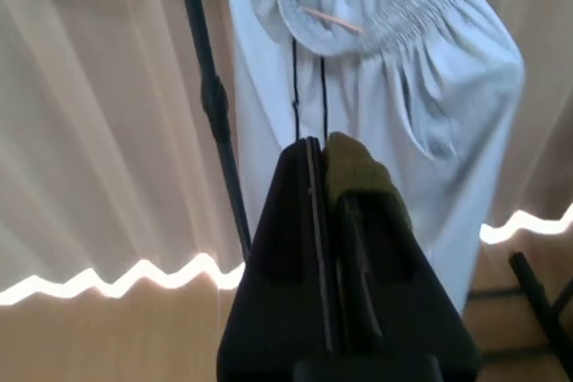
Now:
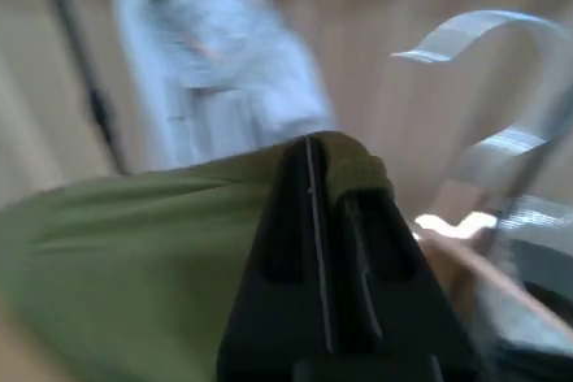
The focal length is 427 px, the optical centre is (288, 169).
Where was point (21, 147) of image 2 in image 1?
[102, 166]
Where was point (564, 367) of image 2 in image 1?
out of view
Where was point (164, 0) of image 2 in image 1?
out of view
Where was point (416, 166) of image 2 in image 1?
[513, 154]
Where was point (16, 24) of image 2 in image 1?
[104, 29]
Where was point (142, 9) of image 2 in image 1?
out of view
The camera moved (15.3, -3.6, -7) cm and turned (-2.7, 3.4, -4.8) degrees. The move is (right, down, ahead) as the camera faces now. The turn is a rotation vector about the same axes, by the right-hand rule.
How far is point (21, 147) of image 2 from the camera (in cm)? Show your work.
In image 1: (102, 166)
Lens distortion: small
Without the rotation = (102, 166) rotated by (2.7, -3.4, 4.8) degrees = (72, 128)
Parallax in x = 72 − 21 = 51 px
Pixels from centre = 72 − 288 = -216 px
Depth = (focal length × move right − pixels from centre × move ahead) ÷ parallax = (427 × 15.3 − (-216) × (-7)) ÷ 51 = (6533.1 − 1512) ÷ 51 = 5021.1 ÷ 51 = 98.5 cm
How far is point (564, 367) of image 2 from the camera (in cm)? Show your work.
In image 1: out of view, so can't triangulate
Depth by eye ≈ 79.9 cm
